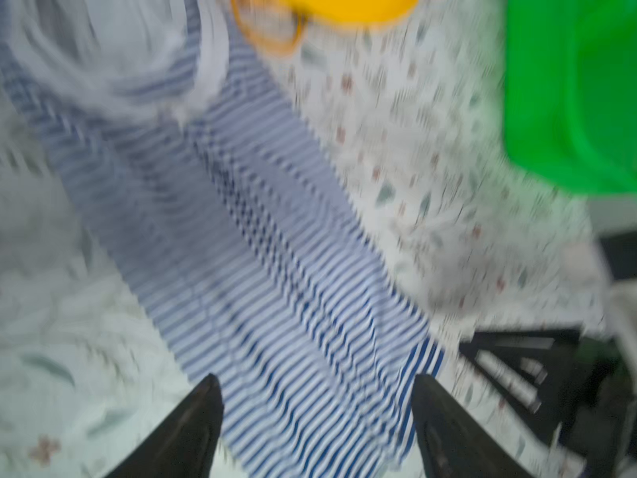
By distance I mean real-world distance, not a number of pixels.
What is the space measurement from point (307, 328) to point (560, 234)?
0.441 m

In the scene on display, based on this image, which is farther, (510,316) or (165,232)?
(510,316)

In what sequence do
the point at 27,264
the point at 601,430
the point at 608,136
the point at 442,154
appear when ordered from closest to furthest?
the point at 601,430
the point at 27,264
the point at 442,154
the point at 608,136

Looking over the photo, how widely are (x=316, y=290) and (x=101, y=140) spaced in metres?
0.205

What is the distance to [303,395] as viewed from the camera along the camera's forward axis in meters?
0.237

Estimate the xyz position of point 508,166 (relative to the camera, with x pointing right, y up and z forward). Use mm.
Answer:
(284, 102, 389)

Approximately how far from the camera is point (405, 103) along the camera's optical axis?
12.85 inches

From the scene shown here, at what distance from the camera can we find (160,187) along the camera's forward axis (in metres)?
0.218

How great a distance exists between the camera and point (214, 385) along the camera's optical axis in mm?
89

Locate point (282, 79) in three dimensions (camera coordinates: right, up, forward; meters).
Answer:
(-0.036, 0.150, 0.269)

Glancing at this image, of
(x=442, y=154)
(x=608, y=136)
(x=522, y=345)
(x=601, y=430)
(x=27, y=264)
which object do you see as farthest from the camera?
(x=608, y=136)

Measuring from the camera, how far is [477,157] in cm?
36.6

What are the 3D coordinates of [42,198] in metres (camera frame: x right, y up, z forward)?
(-0.191, 0.026, 0.191)

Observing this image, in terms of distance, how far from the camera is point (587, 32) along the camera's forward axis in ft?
1.457

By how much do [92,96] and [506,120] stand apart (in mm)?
490

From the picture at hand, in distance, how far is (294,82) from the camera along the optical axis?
0.896ft

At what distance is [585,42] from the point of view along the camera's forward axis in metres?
0.455

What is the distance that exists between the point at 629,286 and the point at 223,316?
0.281 m

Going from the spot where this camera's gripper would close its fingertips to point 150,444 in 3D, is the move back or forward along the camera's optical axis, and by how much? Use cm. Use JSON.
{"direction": "back", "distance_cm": 3.0}

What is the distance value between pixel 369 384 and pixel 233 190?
0.214 m

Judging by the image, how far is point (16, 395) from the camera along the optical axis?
0.174m

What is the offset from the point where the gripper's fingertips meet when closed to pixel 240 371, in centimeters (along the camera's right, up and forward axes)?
(-6.6, -5.2, 12.5)

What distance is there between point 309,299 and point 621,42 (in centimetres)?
64.9

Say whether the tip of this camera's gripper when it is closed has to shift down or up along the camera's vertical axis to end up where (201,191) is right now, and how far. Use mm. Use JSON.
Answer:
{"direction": "up", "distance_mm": 87}

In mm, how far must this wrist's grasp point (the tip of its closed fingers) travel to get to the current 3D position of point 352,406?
185

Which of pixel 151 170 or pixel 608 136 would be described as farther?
pixel 608 136

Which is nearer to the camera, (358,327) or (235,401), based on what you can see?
(235,401)
